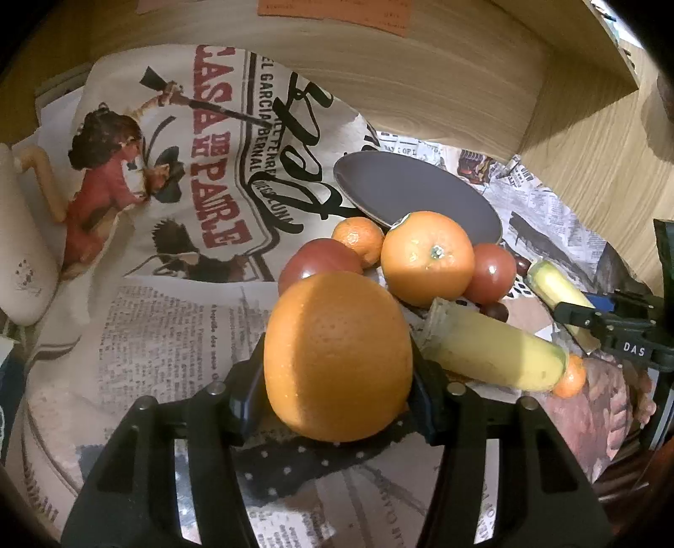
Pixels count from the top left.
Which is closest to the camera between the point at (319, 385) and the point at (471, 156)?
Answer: point at (319, 385)
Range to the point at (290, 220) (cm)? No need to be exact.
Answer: 22
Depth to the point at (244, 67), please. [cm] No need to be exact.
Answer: 17
